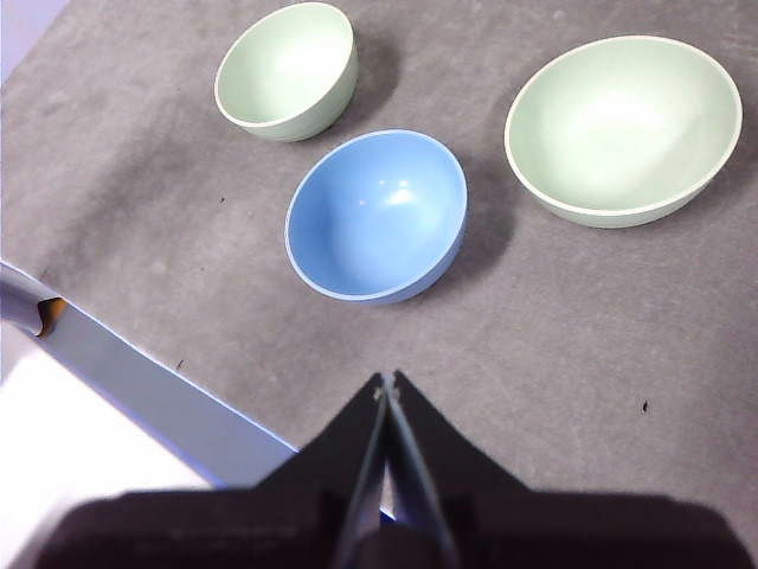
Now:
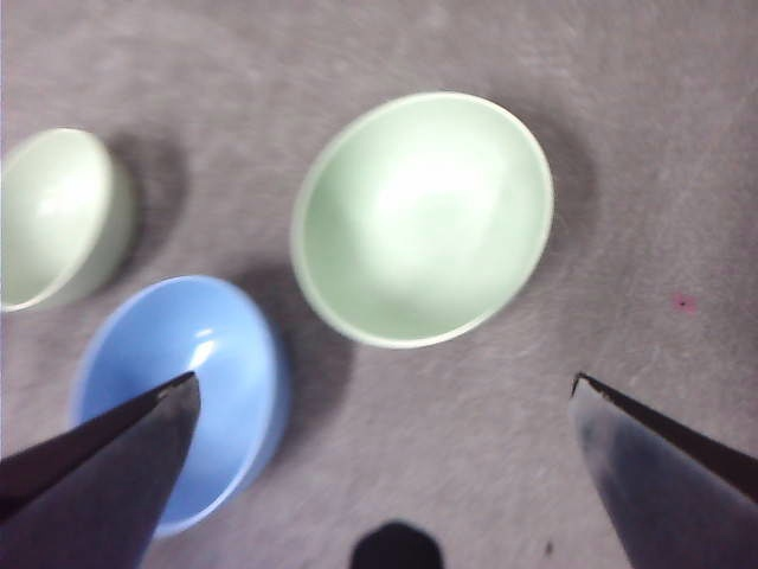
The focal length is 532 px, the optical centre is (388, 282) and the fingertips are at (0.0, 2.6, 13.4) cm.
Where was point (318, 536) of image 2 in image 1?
[449, 354]
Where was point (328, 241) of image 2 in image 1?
[526, 136]
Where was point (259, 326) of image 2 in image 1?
[461, 180]
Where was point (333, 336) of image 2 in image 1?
[500, 217]
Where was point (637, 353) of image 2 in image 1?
out of view
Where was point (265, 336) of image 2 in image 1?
[464, 188]
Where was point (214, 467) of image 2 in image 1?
[373, 277]
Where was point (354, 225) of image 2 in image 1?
[546, 133]
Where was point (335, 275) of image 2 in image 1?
[527, 161]
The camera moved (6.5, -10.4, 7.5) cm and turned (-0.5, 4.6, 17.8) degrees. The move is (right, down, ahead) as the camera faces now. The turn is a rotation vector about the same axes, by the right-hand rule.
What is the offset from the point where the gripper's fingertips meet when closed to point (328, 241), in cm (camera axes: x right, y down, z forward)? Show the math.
Same point in image 1: (526, 136)
Lens distortion: small
Corrected for the turn = (526, 136) rotated by (0.5, -4.6, -17.8) degrees = (431, 105)
Parallax in y = 105 − 241 = -136 px
Pixels from centre = 105 − 282 = -177 px
Depth = (focal length × move down − pixels from centre × move ahead) ÷ parallax = (532 × (-10.4) − (-177) × 7.5) ÷ (-136) = (-5532.8 − (-1327.5)) ÷ (-136) = -4205.3 ÷ (-136) = 30.9 cm
Right of the camera = (x − centre x) × depth ÷ focal length = (328 − 388) × 30.9 ÷ 532 = -3.5 cm
Down from the camera = (y − centre y) × depth ÷ focal length = (241 − 282) × 30.9 ÷ 532 = -2.4 cm
Offset = (right, down, depth) − fingertips = (-3.5, -2.4, 30.9) − (0.0, 2.6, 13.4) = (-3.5, -5.0, 17.5) cm
Would closing now pinch that exact spot? no
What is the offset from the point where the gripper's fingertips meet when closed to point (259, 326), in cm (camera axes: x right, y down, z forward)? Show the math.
Same point in image 1: (461, 180)
Lens distortion: small
Corrected for the turn = (461, 180) rotated by (0.5, -4.6, -17.8) degrees = (383, 165)
Parallax in y = 165 − 326 = -161 px
Pixels from centre = 165 − 282 = -117 px
Depth = (focal length × move down − pixels from centre × move ahead) ÷ parallax = (532 × (-10.4) − (-117) × 7.5) ÷ (-161) = (-5532.8 − (-877.5)) ÷ (-161) = -4655.3 ÷ (-161) = 28.9 cm
Right of the camera = (x − centre x) × depth ÷ focal length = (259 − 388) × 28.9 ÷ 532 = -7.0 cm
Down from the camera = (y − centre y) × depth ÷ focal length = (326 − 282) × 28.9 ÷ 532 = 2.4 cm
Offset = (right, down, depth) − fingertips = (-7.0, 2.4, 28.9) − (0.0, 2.6, 13.4) = (-7.0, -0.2, 15.5) cm
Would closing now pinch that exact spot? no
